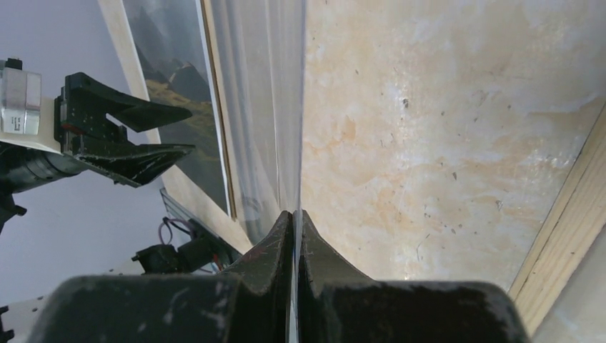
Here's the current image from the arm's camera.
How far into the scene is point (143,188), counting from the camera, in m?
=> Approx. 0.867m.
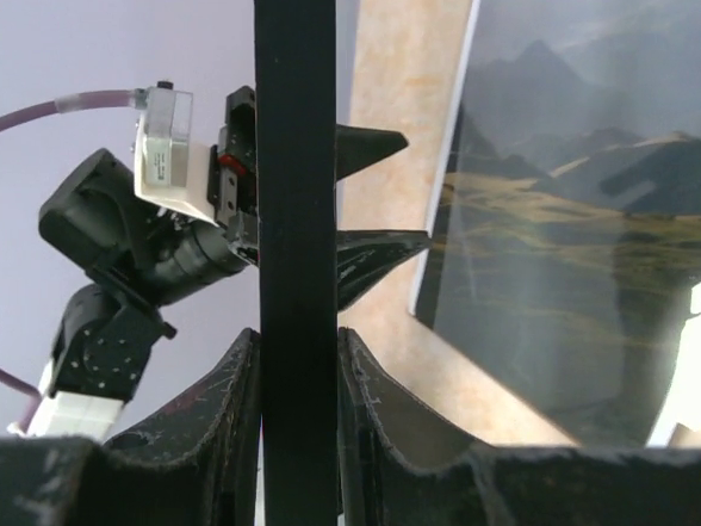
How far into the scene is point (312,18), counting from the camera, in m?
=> Approx. 0.121m.
